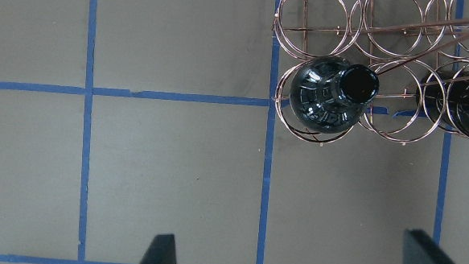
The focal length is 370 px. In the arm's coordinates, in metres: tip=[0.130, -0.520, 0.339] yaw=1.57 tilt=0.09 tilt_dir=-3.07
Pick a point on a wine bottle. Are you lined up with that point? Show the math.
Wine bottle: at (331, 92)
Going straight down, the gripper lands at: (270, 143)
Gap right in the picture ~ 0.041 m
Gap up in the picture ~ 0.065 m
Picture right, in the arm's axes = (cos(yaw), sin(yaw)) = (cos(1.57), sin(1.57)) = (0.001, 1.000)
Picture up, in the arm's axes = (-sin(yaw), cos(yaw)) = (-1.000, 0.001)
Move = gap right * picture right + gap up * picture up = 0.041 * (0.001, 1.000) + 0.065 * (-1.000, 0.001) = (-0.065, 0.041) m
Goal = tip + move = (0.130, -0.520) + (-0.065, 0.041) = (0.065, -0.479) m
Length of the move = sqrt((-0.065)**2 + 0.041**2) = 0.077 m
Lined up (within 0.02 m)? 0.077 >= 0.02, so no
